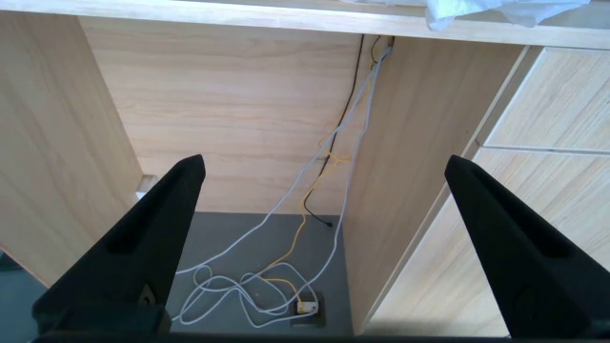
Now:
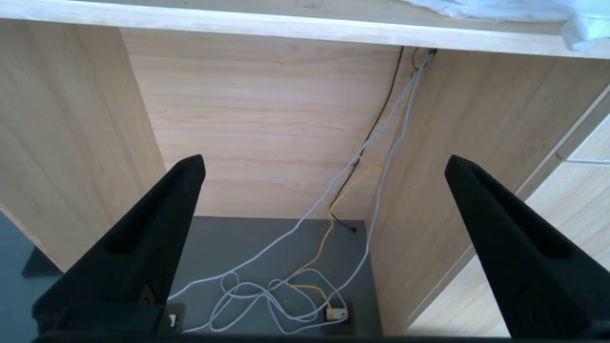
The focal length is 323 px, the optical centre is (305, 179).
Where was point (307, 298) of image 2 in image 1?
[278, 292]
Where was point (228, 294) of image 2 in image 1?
[200, 288]
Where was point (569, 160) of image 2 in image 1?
[486, 146]
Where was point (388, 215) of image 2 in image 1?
[357, 209]
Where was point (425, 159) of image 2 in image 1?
[384, 152]
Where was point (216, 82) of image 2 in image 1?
[181, 76]
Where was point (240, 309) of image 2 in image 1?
[211, 302]
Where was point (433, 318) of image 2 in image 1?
[392, 310]
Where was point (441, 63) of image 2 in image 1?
[396, 56]
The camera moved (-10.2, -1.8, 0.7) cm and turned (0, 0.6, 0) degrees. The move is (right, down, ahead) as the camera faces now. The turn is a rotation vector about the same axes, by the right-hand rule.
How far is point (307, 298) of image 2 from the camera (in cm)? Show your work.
Same point in image 1: (278, 292)
Lens distortion: small
Corrected for the turn = (278, 292) rotated by (0, -0.6, 0) degrees = (275, 292)
Disparity in x = 275 − 307 = -32 px
Pixels from centre = 275 − 305 = -30 px
Depth = (focal length × move right − pixels from centre × move ahead) / disparity = (323 × (-10.2) − (-30) × 0.7) / (-32) = (-3294.6 − (-21)) / (-32) = -3273.6 / (-32) = 102.3 cm
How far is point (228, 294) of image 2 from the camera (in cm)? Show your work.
Same point in image 1: (200, 288)
Lens distortion: small
Corrected for the turn = (200, 288) rotated by (0, -0.6, 0) degrees = (196, 288)
Disparity in x = 196 − 228 = -32 px
Pixels from centre = 196 − 305 = -109 px
Depth = (focal length × move right − pixels from centre × move ahead) / disparity = (323 × (-10.2) − (-109) × 0.7) / (-32) = (-3294.6 − (-76.3)) / (-32) = -3218.3 / (-32) = 100.6 cm
